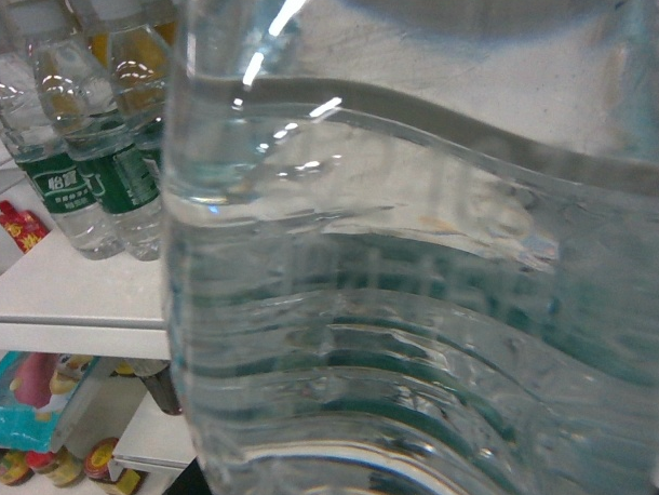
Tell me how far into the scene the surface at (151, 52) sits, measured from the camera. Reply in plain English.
The surface at (151, 52) lies at roughly 33.8 cm from the camera.
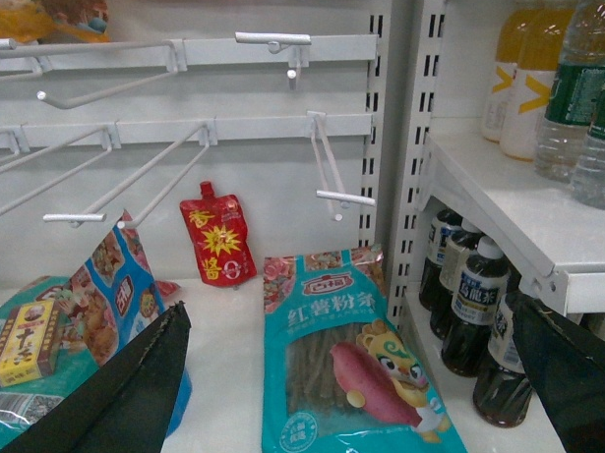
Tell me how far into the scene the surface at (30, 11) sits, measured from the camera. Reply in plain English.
The surface at (30, 11) lies at roughly 42.5 cm from the camera.
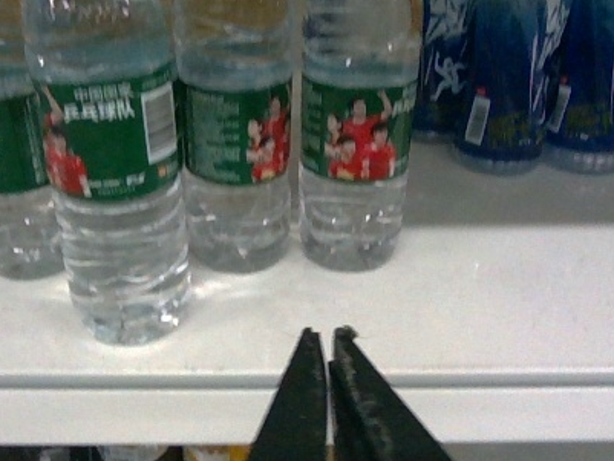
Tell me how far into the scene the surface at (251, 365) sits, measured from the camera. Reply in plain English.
The surface at (251, 365) lies at roughly 30.4 cm from the camera.
